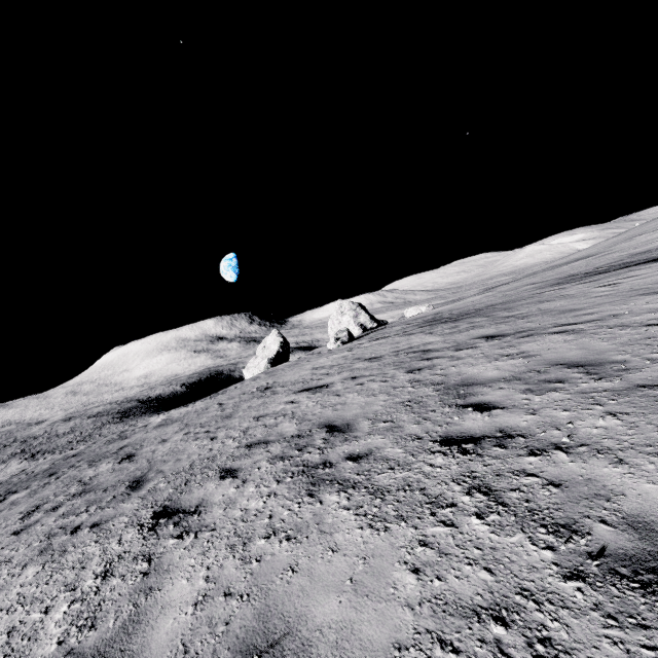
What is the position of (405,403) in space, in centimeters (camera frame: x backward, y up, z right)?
(-601, -136, 140)

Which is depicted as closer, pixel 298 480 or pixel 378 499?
pixel 378 499

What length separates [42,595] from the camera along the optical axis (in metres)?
3.64

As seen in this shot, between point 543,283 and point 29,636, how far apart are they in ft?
80.5

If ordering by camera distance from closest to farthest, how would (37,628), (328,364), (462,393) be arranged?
(37,628), (462,393), (328,364)

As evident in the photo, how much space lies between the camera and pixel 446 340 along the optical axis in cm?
1094

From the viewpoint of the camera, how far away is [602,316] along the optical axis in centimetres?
773

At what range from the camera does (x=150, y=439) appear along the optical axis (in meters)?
11.1

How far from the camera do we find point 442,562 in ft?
8.09

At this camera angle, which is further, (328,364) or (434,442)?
(328,364)

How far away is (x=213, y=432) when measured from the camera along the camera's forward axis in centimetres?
877

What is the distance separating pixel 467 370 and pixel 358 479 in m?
3.97

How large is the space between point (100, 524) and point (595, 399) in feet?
23.3

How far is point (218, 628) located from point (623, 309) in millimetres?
9757

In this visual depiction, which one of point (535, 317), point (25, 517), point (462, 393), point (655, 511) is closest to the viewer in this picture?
point (655, 511)

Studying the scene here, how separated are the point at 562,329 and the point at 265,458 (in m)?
7.13

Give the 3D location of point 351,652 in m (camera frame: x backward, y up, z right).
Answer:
(-2.03, -2.00, 0.14)

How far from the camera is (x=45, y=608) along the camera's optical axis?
3.41m

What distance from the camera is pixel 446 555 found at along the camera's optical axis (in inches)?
99.1

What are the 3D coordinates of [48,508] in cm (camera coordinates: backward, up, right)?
(-670, -366, -571)

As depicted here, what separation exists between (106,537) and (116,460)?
5.81 m

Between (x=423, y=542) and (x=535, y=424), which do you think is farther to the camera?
(x=535, y=424)

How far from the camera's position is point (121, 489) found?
20.8 feet
